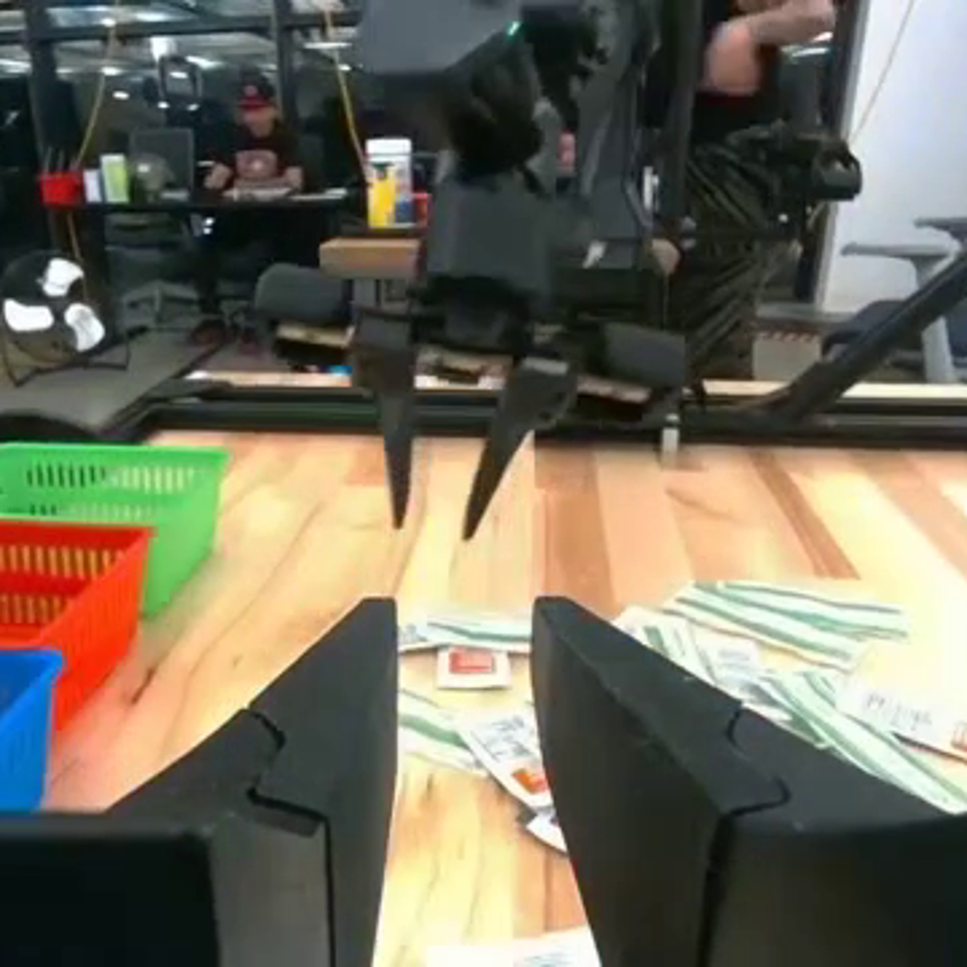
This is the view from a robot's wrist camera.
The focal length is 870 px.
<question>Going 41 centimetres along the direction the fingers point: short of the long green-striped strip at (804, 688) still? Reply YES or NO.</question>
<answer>NO</answer>
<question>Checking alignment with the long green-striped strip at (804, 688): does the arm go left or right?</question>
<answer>right</answer>
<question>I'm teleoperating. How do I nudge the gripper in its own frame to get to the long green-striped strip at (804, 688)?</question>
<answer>16.7 centimetres right / 15.0 centimetres down / 22.4 centimetres forward</answer>
